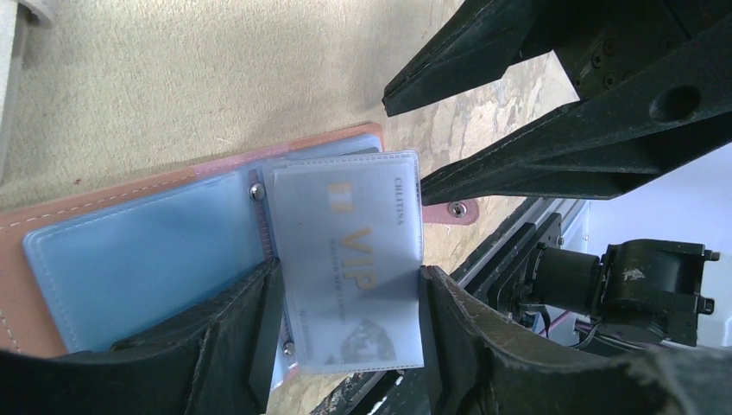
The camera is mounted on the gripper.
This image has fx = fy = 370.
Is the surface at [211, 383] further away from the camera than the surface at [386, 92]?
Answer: No
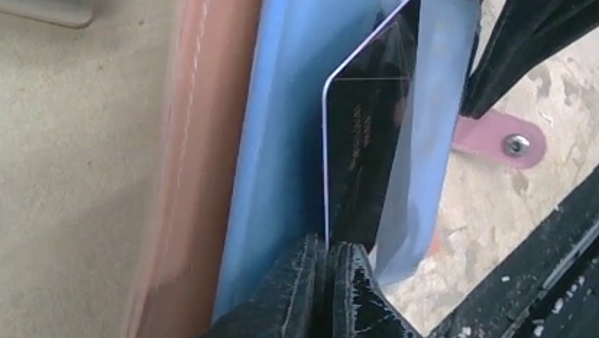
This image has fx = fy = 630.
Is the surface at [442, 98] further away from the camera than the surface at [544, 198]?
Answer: No
